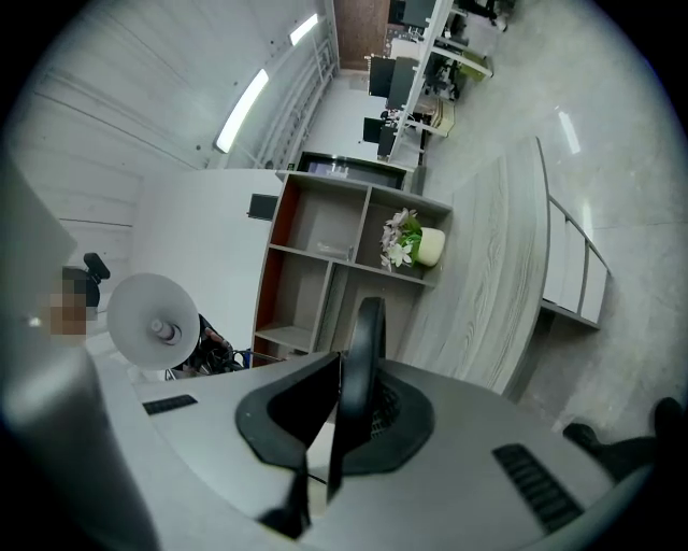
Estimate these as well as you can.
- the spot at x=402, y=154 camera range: 297 centimeters
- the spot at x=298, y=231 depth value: 62 centimeters
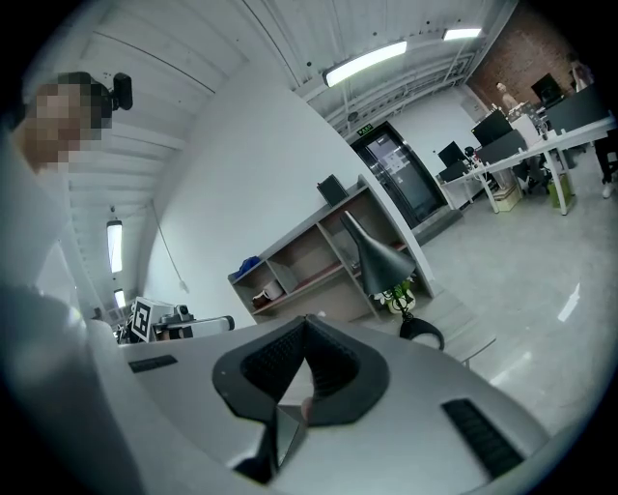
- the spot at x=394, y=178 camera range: 299 centimeters
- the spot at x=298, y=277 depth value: 81 centimeters
